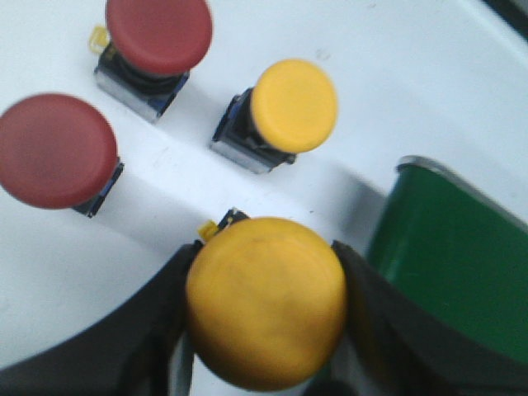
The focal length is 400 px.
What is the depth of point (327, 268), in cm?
10.2
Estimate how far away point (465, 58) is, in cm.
30.2
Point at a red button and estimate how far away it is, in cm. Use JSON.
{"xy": [58, 142], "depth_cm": 13.4}
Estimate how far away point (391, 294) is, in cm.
9.2
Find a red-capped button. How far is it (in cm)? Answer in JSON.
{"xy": [162, 36], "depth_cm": 14.8}
